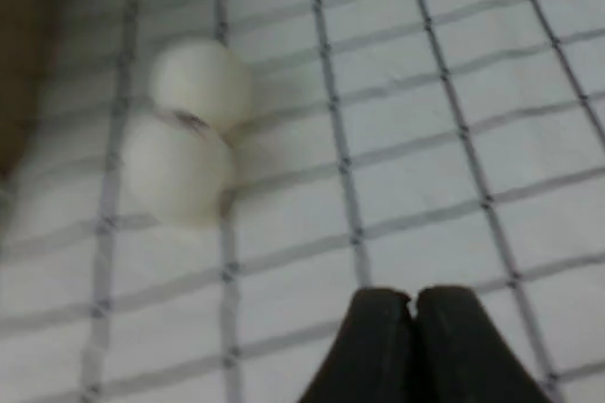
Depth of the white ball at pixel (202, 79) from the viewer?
41.3 cm.
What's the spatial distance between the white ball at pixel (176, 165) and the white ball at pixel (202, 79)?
4.8 cm.
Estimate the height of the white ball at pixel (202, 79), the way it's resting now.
3.9 cm.
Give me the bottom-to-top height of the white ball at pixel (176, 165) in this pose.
3.9 cm.
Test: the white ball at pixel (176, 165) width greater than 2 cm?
Yes.
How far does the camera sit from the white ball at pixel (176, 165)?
37.7 cm.
